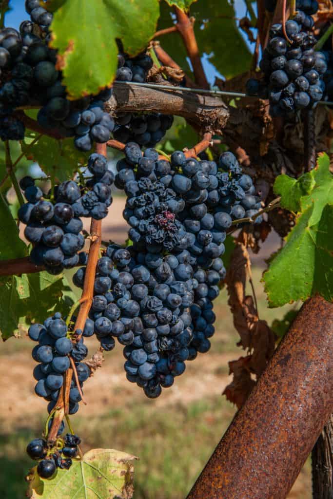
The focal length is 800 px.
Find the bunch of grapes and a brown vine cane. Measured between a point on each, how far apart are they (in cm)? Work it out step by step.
Bunch of grapes: pixel (166, 262), depth ≈ 64.4 cm
Brown vine cane: pixel (80, 317), depth ≈ 60.8 cm
Difference across the image ≈ 7.8 cm
Depth difference = 64.4 - 60.8 = 3.6 cm
Straight-line distance = √(difference across the image² + depth difference²) = √(7.8² + 3.6²) = 8.6 cm
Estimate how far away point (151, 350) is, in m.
0.649
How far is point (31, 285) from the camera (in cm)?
74.3
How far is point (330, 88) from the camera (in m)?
0.751
